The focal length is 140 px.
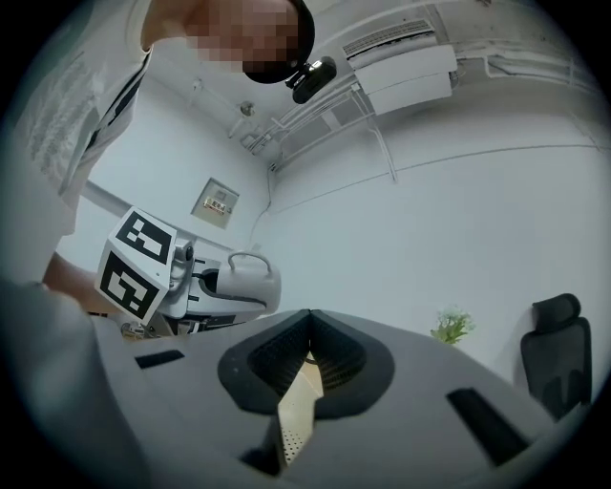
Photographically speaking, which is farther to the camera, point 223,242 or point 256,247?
point 256,247

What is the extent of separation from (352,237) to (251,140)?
6.404 ft

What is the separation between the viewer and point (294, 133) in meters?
1.724

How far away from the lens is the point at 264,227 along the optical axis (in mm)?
1956

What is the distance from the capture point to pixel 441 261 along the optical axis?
25.18 inches

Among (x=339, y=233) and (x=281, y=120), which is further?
(x=281, y=120)

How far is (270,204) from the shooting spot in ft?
6.849

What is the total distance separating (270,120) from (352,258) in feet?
6.762

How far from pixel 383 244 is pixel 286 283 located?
2.974 ft

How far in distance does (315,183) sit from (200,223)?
1390mm

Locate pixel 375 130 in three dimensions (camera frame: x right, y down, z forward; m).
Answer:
(0.695, -1.125, 1.190)

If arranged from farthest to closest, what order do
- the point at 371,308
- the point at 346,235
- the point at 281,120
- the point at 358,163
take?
the point at 281,120 → the point at 358,163 → the point at 346,235 → the point at 371,308

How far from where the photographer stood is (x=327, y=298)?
1022mm

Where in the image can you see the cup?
(244, 279)

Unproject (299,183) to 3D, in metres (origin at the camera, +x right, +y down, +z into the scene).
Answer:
(-0.108, -0.730, 1.796)

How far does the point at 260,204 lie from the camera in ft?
6.734

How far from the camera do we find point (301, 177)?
182.7cm

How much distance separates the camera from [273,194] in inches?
84.37
